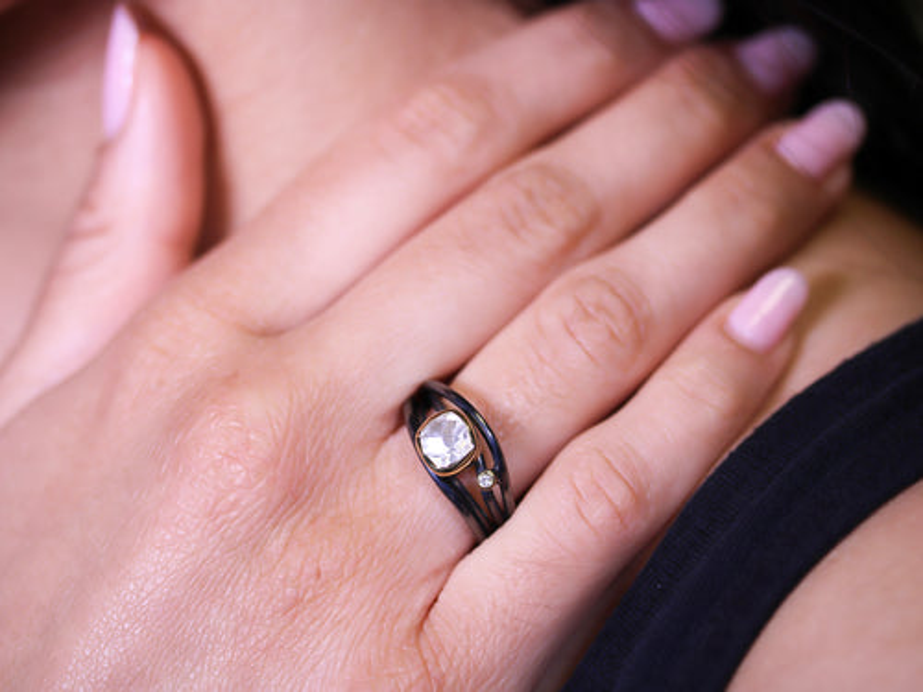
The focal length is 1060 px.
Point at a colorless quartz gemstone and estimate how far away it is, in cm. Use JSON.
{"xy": [445, 441], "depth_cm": 12.8}
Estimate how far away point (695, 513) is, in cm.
12.8
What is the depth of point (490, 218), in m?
0.145
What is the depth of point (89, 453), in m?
0.138
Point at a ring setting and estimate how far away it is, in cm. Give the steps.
Location: (460, 454)
Endpoints: (423, 384), (499, 526)
Span in pixels = sqrt((499 - 423)^2 + (526 - 384)^2) = 161 px
Actual span: about 1.9 cm
Depth = focal length * actual span / span in pixels = 1060 * 1.9 / 161 = 12.5 cm
